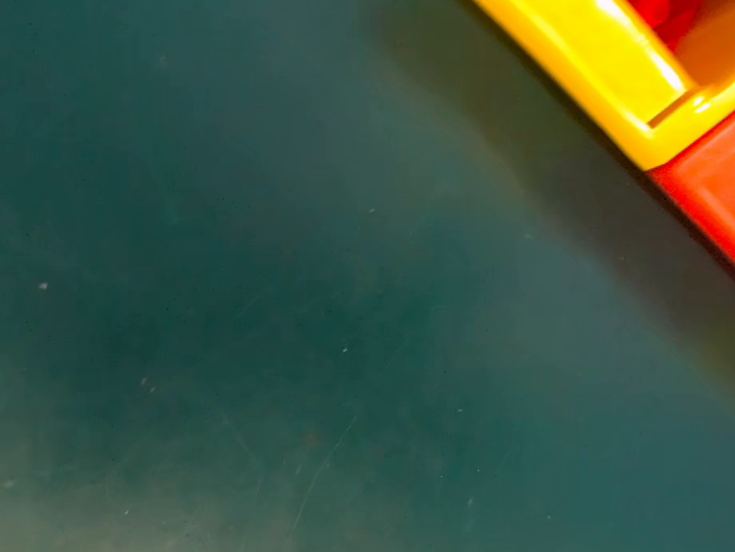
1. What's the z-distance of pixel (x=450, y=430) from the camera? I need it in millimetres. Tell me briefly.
In this image, the depth of pixel (x=450, y=430) is roughly 217 mm.
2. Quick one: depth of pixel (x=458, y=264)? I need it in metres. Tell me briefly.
The camera is separated from pixel (x=458, y=264) by 0.226 m.
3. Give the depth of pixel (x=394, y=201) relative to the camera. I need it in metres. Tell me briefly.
Pixel (x=394, y=201) has a depth from the camera of 0.214 m.
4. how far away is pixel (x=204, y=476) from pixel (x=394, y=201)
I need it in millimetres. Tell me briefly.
Pixel (x=394, y=201) and pixel (x=204, y=476) are 117 mm apart.
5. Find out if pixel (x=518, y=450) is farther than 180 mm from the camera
Yes
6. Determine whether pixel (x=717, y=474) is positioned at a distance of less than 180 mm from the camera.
No
